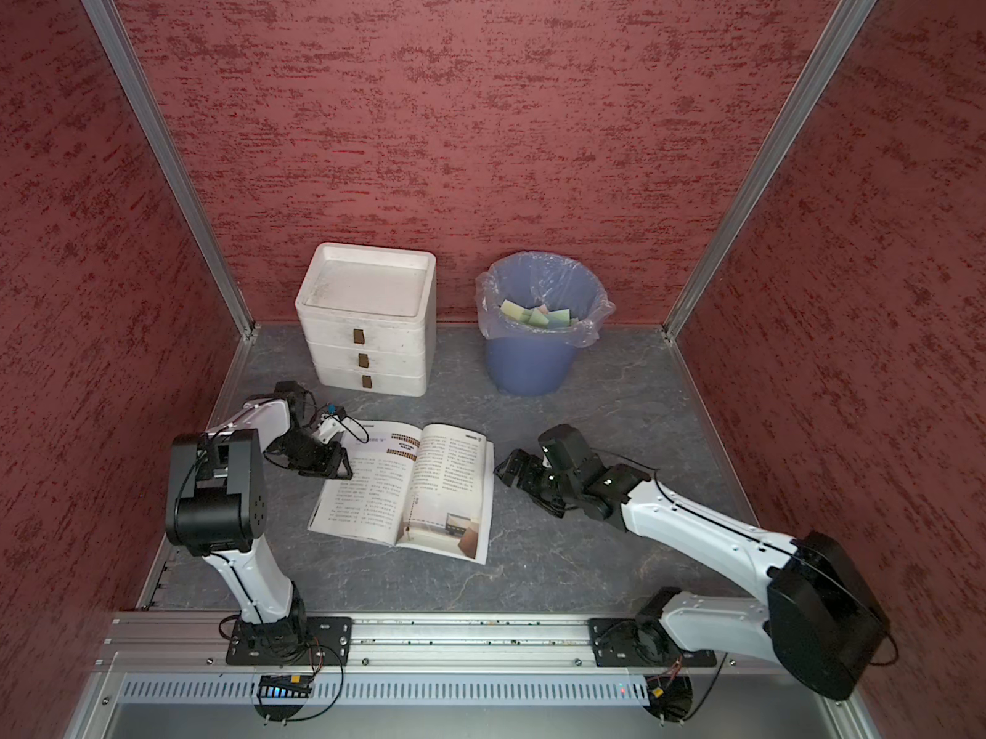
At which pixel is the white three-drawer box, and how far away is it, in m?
(368, 316), 0.907 m
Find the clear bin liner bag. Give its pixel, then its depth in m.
(522, 279), 1.006 m
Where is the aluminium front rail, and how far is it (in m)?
(392, 646), 0.767 m
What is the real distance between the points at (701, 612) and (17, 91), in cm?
113.2
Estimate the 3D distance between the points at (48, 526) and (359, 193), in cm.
78.4
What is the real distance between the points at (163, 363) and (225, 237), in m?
0.338
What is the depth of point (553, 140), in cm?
87.8
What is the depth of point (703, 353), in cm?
114.3
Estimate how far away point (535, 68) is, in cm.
78.0
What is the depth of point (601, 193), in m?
0.965
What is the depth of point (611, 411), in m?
1.065
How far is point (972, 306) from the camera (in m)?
0.565
